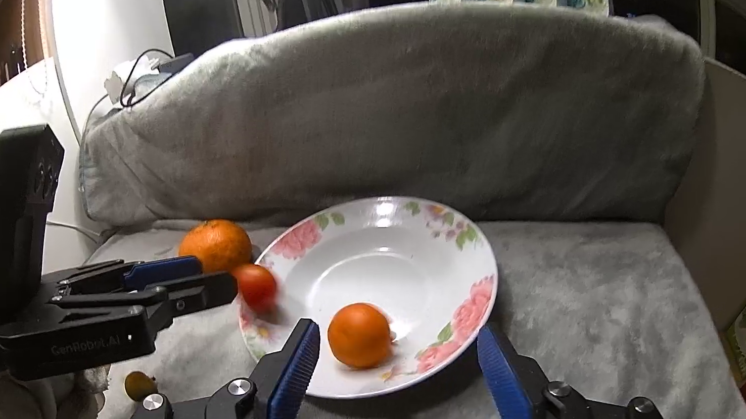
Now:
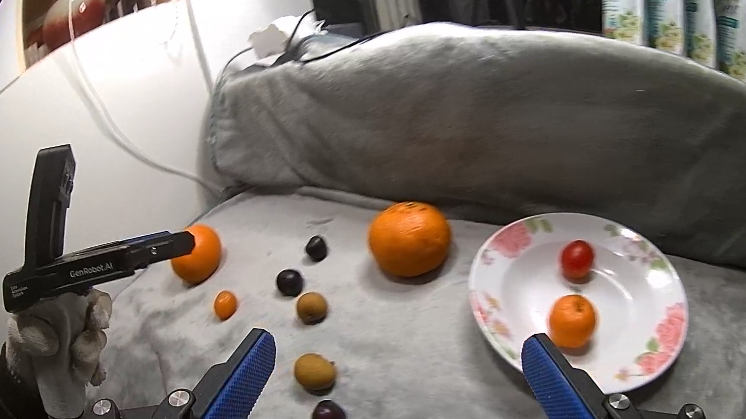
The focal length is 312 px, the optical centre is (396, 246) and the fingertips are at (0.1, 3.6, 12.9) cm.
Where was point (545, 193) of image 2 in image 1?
[339, 185]
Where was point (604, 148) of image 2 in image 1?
[382, 123]
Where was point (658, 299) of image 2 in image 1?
[464, 276]
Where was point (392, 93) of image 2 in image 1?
[188, 121]
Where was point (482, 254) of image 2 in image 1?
[261, 260]
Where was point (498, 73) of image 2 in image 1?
[262, 78]
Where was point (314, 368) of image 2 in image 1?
[134, 384]
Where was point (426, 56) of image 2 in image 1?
[208, 79]
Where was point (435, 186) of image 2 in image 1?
[241, 200]
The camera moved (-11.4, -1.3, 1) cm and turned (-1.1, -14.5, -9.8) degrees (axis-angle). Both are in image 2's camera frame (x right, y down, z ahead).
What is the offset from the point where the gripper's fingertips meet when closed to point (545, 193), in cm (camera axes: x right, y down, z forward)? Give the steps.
Same point in image 1: (339, 185)
Lens distortion: too large to triangulate
Estimated depth ≈ 27.0 cm
Right of the camera ≈ 14.2 cm
Down from the camera ≈ -5.1 cm
From the fingertips = (right, down, depth) - fingertips = (14.2, -5.1, 27.0) - (0.1, 3.6, 12.9) = (14.1, -8.7, 14.1) cm
Would the fingertips close on that exact spot? no
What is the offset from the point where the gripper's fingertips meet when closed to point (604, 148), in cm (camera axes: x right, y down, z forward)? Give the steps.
Same point in image 1: (382, 123)
Lens distortion: too large to triangulate
Estimated depth ≈ 21.4 cm
Right of the camera ≈ 17.9 cm
Down from the camera ≈ -8.5 cm
From the fingertips = (right, down, depth) - fingertips = (17.9, -8.5, 21.4) - (0.1, 3.6, 12.9) = (17.8, -12.1, 8.5) cm
Would the fingertips close on that exact spot? no
